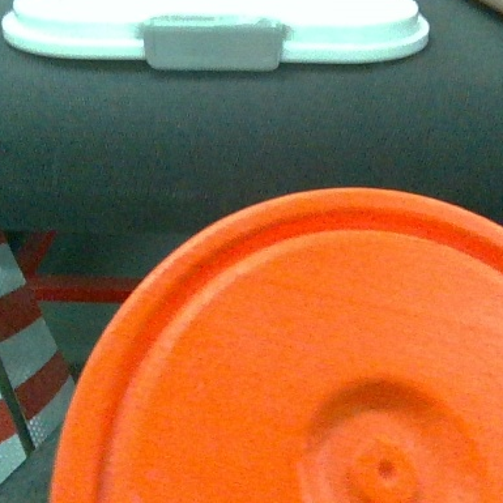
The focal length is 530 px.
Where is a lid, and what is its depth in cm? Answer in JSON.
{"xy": [84, 13], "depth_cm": 25.1}
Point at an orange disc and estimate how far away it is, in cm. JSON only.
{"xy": [293, 339], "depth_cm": 6.8}
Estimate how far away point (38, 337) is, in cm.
72.1
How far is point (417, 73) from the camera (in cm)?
25.4
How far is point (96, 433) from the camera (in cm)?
6.4
